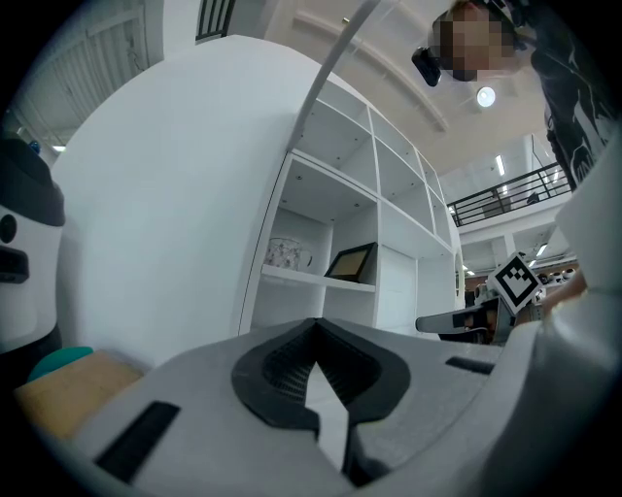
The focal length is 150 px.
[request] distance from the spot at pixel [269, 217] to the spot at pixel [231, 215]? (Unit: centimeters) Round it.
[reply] The distance is about 28 cm.
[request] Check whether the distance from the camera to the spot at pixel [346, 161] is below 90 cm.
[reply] yes
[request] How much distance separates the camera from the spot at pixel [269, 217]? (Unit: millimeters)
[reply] It's roughly 241 mm from the lens.
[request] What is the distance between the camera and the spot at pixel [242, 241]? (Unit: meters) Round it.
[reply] The camera is 0.44 m from the spot at pixel [242, 241].
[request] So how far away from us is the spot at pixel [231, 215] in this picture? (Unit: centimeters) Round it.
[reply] Its depth is about 44 cm.
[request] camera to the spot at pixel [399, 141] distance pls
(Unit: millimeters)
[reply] Around 709 mm.
